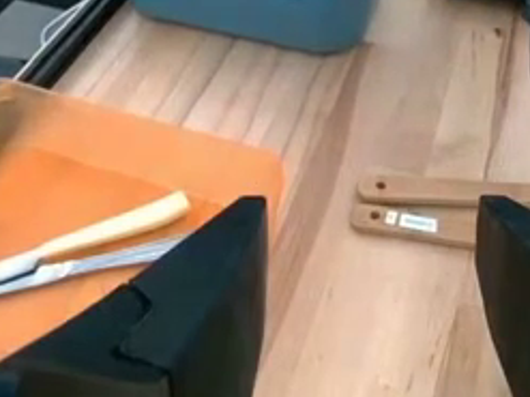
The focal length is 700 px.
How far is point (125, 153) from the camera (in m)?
0.54
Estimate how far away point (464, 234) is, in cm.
52.1
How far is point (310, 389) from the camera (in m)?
0.44
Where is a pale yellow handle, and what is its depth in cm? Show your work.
Location: (151, 215)
Endpoints: (40, 258), (188, 201)
Apparent size = √((188 - 40)² + (258 - 201)²) = 159 px
Physical size ≈ 11.1 cm
Depth = focal length · physical size / apparent size = 700 · 11.1 / 159 = 48.9 cm
